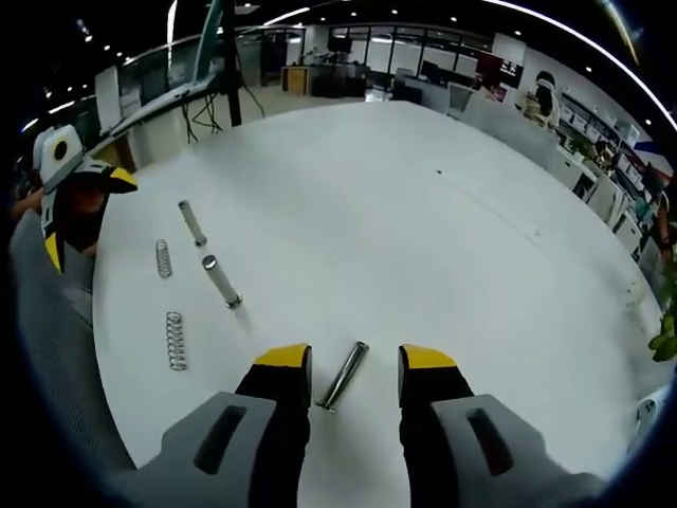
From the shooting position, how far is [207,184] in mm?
303

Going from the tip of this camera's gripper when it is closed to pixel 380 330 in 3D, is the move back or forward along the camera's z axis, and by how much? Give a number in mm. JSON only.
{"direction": "forward", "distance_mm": 49}

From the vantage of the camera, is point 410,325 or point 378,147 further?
point 378,147

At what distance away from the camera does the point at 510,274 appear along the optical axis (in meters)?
0.23

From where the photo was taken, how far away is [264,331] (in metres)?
0.17

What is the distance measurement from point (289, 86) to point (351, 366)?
570.5cm

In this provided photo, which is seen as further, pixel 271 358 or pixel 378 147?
pixel 378 147

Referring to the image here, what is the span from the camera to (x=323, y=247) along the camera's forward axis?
232 mm

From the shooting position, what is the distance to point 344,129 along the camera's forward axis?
0.49m

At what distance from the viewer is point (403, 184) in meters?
0.33

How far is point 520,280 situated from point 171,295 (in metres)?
0.40

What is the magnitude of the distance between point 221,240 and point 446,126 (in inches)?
30.98

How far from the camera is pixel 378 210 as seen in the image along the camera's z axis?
11.06 inches

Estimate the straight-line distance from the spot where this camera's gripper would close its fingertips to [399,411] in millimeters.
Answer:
64

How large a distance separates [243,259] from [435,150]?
18.27 inches

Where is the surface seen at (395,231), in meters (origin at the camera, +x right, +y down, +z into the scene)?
(0.055, -0.023, 0.256)

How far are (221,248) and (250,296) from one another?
76 millimetres

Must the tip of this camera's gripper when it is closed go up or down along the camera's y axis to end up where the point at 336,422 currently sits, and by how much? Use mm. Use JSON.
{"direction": "down", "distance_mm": 58}

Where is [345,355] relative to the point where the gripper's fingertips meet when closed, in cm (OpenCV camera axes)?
(-0.6, 1.8, 3.3)

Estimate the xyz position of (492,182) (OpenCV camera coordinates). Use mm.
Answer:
(309, -146, 393)

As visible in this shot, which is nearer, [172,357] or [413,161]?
[172,357]

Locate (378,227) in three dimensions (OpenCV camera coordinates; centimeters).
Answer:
(3.5, -2.8, 25.9)

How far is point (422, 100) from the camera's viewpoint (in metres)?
3.13

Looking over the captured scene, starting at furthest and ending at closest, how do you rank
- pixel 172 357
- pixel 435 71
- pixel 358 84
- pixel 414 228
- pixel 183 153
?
pixel 358 84
pixel 435 71
pixel 183 153
pixel 414 228
pixel 172 357

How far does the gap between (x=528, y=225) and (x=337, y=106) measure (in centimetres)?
69.1

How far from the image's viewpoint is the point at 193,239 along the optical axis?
22.4cm

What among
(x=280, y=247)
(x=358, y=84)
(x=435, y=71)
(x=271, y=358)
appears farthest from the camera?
(x=358, y=84)
